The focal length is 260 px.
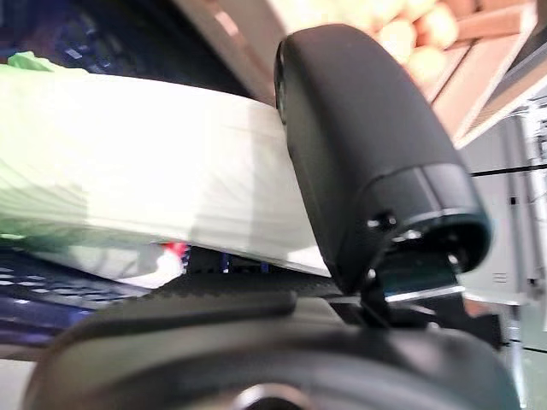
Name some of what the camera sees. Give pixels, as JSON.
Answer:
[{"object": "pale stalk", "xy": [128, 162]}]

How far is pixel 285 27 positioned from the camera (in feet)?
0.657
